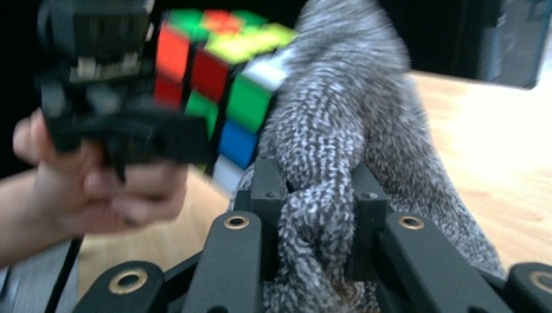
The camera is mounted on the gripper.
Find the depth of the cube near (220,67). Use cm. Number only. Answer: 10.2
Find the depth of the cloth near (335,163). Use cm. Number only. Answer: 8.2
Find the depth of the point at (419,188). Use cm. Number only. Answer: 12.0
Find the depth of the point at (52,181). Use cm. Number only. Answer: 18.9
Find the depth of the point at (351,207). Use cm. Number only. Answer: 7.6
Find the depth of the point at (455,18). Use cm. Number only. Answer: 118.6
